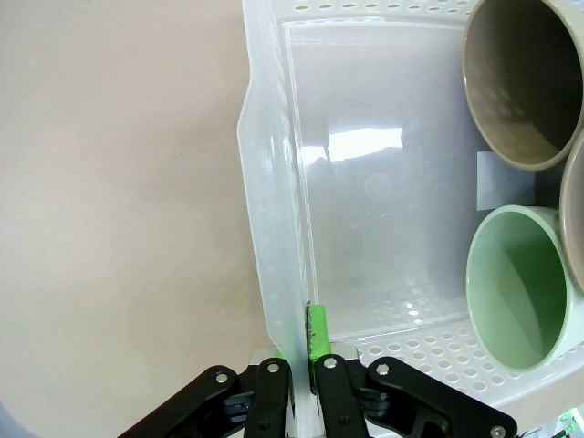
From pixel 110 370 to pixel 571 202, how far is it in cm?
33.0

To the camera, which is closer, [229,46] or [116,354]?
[229,46]

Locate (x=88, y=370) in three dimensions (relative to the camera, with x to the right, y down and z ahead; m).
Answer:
(-0.184, 0.134, 0.241)

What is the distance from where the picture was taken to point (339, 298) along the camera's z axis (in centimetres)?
19.9

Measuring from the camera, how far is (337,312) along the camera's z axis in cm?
20.2

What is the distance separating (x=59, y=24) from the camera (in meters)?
0.17

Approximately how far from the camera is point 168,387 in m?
0.24

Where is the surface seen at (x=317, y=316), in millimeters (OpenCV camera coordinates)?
(10, 37, 129)

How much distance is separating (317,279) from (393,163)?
3.20 inches

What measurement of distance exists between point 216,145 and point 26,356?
306 millimetres

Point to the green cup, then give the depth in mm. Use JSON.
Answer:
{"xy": [520, 287], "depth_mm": 159}

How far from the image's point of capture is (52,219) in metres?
0.20

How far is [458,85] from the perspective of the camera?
0.17m

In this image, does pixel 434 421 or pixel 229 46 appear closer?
pixel 434 421

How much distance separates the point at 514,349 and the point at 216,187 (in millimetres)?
193

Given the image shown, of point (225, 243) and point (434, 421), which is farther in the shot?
point (225, 243)

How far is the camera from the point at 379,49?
0.16m

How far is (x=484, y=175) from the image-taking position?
0.18m
